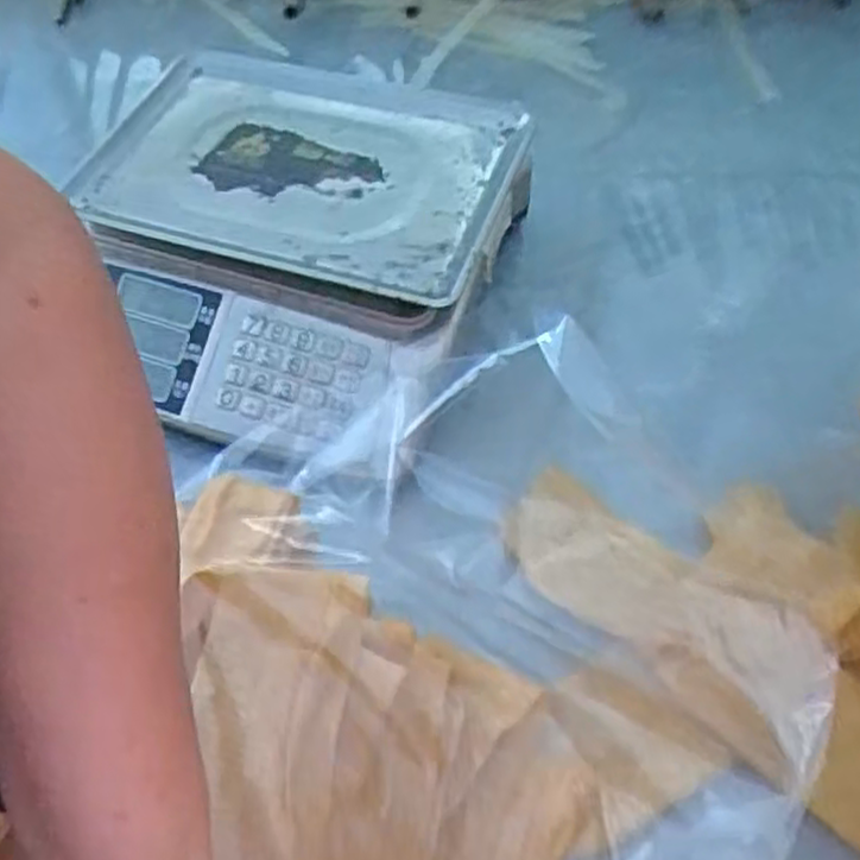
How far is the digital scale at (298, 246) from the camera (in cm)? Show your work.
Edges: (63, 188), (530, 188)
Actual size: about 38.7 cm
Size in pixels = 530 - 63 = 467 px
Focal length: about 890 px
Distance from the camera = focal length * actual size / size in pixels = 890 * 38.7 / 467 = 73.8 cm
